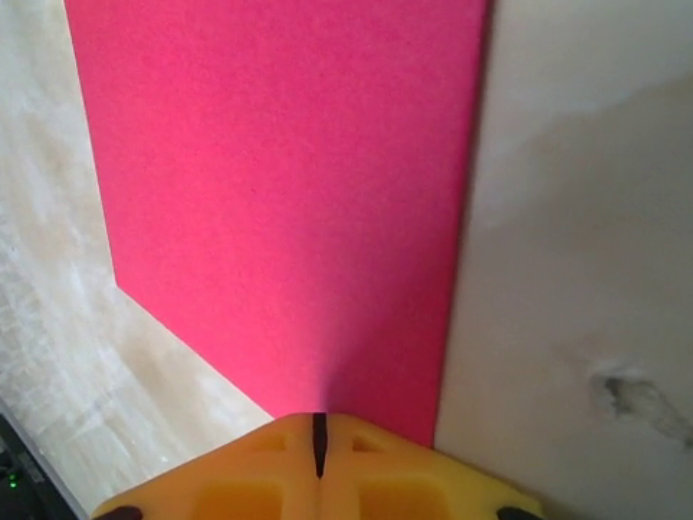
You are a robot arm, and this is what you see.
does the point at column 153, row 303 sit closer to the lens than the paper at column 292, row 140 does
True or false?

False

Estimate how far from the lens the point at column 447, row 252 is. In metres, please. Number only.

0.064

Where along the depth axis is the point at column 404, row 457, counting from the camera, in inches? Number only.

3.0

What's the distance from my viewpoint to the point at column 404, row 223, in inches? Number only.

2.6

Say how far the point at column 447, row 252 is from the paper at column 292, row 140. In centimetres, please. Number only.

2.7

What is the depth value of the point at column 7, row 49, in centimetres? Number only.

14.3

